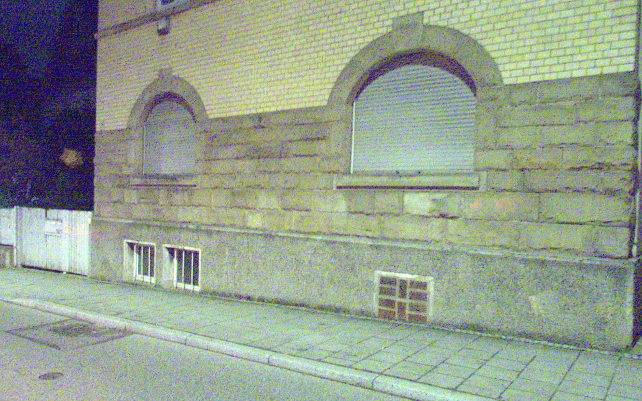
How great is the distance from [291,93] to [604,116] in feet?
12.7

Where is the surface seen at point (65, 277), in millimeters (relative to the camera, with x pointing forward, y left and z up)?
(10662, 5589, -1642)

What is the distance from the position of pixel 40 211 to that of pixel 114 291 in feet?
15.0

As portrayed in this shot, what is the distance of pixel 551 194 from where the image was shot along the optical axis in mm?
5807

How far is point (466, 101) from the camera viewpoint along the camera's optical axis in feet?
21.4

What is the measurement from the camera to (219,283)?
8.27 metres

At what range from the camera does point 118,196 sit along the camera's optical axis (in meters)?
9.87

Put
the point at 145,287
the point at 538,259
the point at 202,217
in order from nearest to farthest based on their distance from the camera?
the point at 538,259 → the point at 202,217 → the point at 145,287

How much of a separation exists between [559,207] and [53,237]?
34.0 feet

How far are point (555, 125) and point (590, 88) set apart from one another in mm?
450

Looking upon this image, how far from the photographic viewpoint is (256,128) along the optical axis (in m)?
7.97

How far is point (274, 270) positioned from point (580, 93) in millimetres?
4349

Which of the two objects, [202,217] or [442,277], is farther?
[202,217]

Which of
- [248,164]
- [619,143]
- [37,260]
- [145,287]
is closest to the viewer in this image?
[619,143]

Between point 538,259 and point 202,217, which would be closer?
point 538,259

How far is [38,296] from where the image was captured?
8.34m

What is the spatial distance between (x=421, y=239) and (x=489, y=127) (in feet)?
4.81

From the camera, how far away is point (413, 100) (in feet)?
22.5

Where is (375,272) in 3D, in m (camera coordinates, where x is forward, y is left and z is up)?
(6.78, -0.67, -0.89)

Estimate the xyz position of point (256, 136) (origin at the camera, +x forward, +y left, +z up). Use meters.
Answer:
(7.96, 1.01, 0.97)

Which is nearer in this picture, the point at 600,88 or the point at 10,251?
the point at 600,88

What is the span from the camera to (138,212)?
9.51 m

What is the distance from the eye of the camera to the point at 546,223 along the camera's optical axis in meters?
5.81
